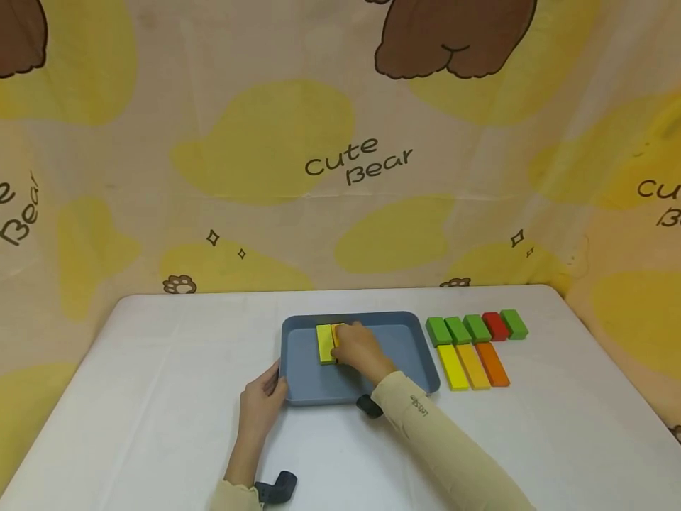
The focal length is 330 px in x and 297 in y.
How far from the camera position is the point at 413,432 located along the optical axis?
447mm

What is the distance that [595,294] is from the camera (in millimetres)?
698

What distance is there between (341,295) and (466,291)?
11.33 inches

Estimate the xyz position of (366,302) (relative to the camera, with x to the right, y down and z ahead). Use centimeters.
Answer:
(5.7, 11.6, 74.8)

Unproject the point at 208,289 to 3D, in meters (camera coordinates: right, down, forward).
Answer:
(-0.305, 0.088, 0.760)

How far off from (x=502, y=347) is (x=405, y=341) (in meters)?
0.182

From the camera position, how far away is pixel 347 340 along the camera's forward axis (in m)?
0.559

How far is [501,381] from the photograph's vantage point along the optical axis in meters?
0.611

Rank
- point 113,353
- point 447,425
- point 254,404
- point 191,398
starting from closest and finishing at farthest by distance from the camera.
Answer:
1. point 447,425
2. point 254,404
3. point 191,398
4. point 113,353

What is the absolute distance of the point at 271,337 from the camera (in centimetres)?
66.7

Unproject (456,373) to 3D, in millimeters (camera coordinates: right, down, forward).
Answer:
(209, 236, 619)

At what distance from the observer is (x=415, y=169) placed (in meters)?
0.596

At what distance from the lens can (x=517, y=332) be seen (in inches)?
26.82

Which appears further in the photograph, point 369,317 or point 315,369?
point 369,317

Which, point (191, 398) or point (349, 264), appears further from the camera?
point (349, 264)

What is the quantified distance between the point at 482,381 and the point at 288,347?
360 mm

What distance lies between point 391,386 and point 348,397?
139 millimetres

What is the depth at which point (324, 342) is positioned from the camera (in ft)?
2.137

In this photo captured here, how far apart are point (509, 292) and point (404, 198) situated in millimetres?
372

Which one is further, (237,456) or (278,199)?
(278,199)

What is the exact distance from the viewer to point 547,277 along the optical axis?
81.3 cm

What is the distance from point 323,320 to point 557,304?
514 mm

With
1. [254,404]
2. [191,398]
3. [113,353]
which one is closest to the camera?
[254,404]
